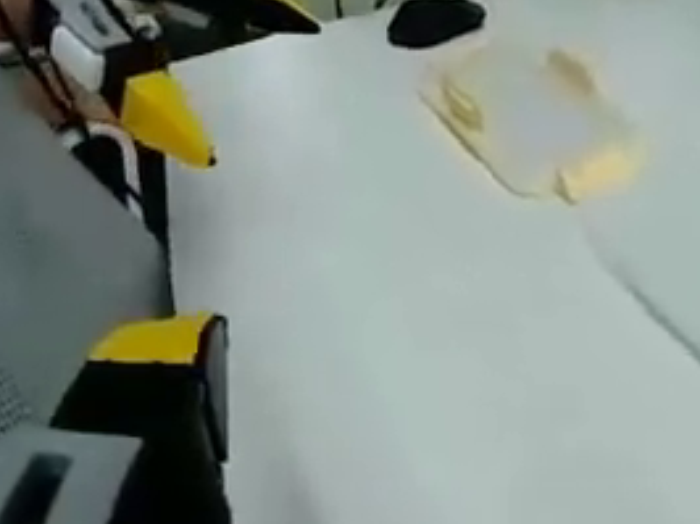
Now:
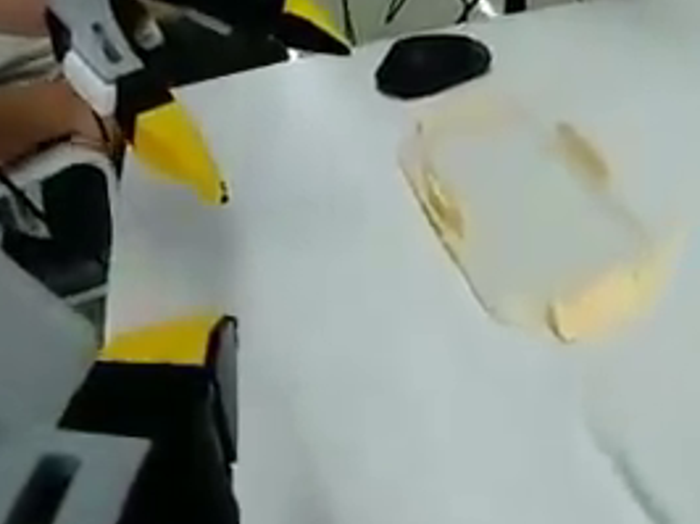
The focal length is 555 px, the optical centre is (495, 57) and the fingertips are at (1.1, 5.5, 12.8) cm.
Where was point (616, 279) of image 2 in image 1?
[612, 157]
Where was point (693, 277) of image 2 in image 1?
[676, 159]
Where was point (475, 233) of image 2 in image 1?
[491, 129]
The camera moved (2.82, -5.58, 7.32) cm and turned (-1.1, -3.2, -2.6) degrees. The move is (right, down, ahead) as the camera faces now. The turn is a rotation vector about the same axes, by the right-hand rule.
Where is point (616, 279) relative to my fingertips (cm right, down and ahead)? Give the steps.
In image 1: (612, 157)
Lens distortion: too large to triangulate
Depth ≈ 27.5 cm
Right of the camera ≈ 6.5 cm
Down from the camera ≈ 11.8 cm
From the fingertips = (right, down, depth) − fingertips = (6.5, 11.8, 27.5) − (1.1, 5.5, 12.8) = (5.4, 6.3, 14.7) cm
Would closing now pinch that exact spot? no
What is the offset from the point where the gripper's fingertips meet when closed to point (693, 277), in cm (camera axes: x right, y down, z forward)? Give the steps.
In image 1: (676, 159)
Lens distortion: too large to triangulate
Depth ≈ 28.2 cm
Right of the camera ≈ 11.2 cm
Down from the camera ≈ 12.4 cm
From the fingertips = (right, down, depth) − fingertips = (11.2, 12.4, 28.2) − (1.1, 5.5, 12.8) = (10.1, 6.9, 15.4) cm
Would closing now pinch that exact spot? no
